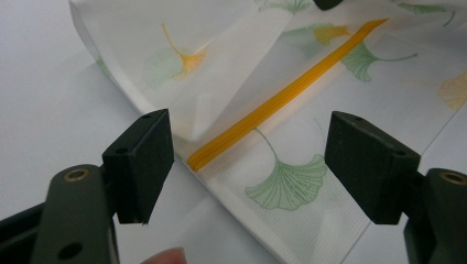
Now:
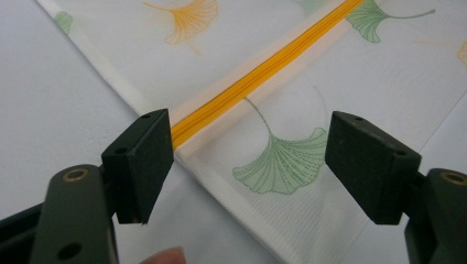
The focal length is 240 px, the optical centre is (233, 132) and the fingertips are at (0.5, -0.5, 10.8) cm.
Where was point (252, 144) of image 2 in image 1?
[261, 167]
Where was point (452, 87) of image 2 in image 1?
[434, 119]
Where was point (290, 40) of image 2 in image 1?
[293, 79]
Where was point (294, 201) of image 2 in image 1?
[297, 216]
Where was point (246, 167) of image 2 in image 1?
[256, 187]
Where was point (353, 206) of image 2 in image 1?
[348, 220]
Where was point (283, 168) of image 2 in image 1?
[287, 189]
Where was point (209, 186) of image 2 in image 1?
[225, 202]
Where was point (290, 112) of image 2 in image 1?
[293, 141]
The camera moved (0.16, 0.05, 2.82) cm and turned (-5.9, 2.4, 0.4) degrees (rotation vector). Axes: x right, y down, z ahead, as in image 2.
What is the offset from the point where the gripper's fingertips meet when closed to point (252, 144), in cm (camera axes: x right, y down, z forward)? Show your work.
Same point in image 1: (261, 167)
Lens distortion: small
With the camera's turn undone = (261, 167) rotated by (5.9, -2.4, -0.4) degrees = (251, 142)
Parallax in y = 142 - 144 = -2 px, too small to triangulate
Depth by eye ≈ 13.5 cm
Right of the camera = (x - centre x) * depth / focal length = (252 - 233) * 13.5 / 240 = 1.1 cm
Down from the camera = (y - centre y) * depth / focal length = (144 - 132) * 13.5 / 240 = 0.7 cm
From the fingertips = (right, down, depth) - fingertips = (1.1, 0.7, 13.5) - (0.5, -0.5, 10.8) = (0.6, 1.2, 2.7) cm
Between the fingers? no
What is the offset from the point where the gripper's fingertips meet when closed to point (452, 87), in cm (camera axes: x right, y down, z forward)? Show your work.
Same point in image 1: (434, 119)
Lens distortion: small
With the camera's turn undone = (434, 119) rotated by (5.9, -2.4, -0.4) degrees = (419, 93)
Parallax in x = 419 - 452 = -33 px
Pixels from centre = 419 - 233 = 186 px
Depth = (focal length * move right - pixels from centre * move ahead) / parallax = (240 * 0.16 - 186 * 2.82) / (-33) = (38.4 - 524.52) / (-33) = -486.12 / (-33) = 14.7 cm
Right of the camera = (x - centre x) * depth / focal length = (452 - 233) * 14.7 / 240 = 13.4 cm
Down from the camera = (y - centre y) * depth / focal length = (87 - 132) * 14.7 / 240 = -2.8 cm
From the fingertips = (right, down, depth) - fingertips = (13.4, -2.8, 14.7) - (0.5, -0.5, 10.8) = (12.9, -2.3, 3.9) cm
Between the fingers? no
